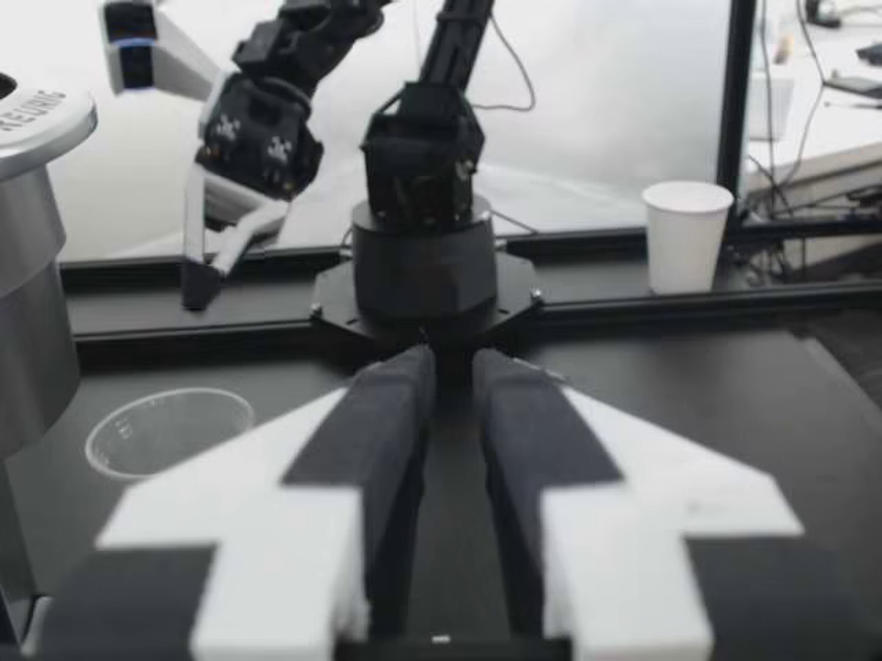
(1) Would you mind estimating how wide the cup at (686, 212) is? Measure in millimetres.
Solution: 61 millimetres
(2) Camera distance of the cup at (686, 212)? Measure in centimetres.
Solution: 72.2 centimetres
